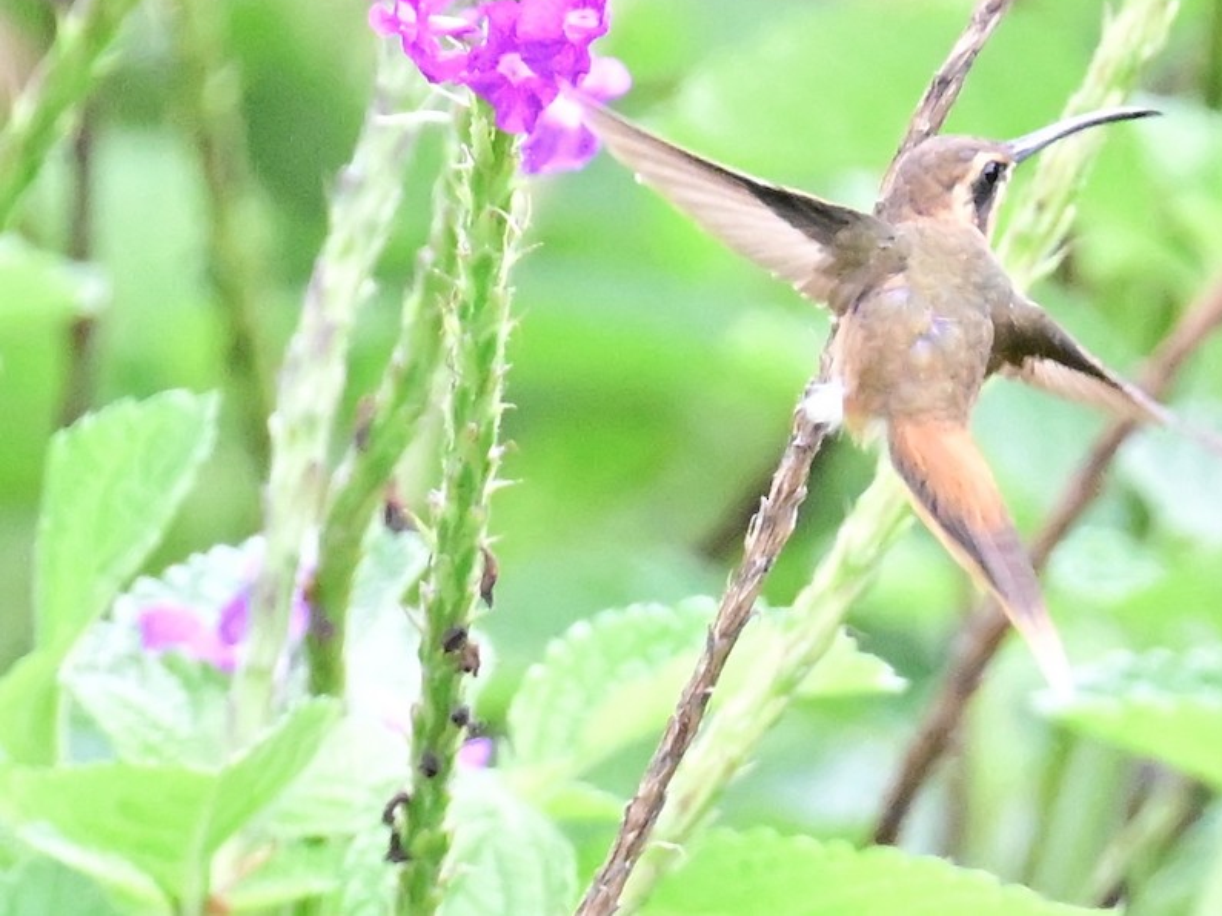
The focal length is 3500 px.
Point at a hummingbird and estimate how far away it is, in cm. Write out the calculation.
Pixel: (916, 326)
Edges: (580, 99), (1067, 686)
Apparent span = sqrt((1067 - 580)^2 + (686 - 99)^2) = 763 px
Physical span ≈ 9.7 cm
Depth = focal length * physical span / apparent span = 3500 * 9.7 / 763 = 44.5 cm
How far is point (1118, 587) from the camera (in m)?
0.617
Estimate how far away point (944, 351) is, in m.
0.447
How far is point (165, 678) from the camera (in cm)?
47.4
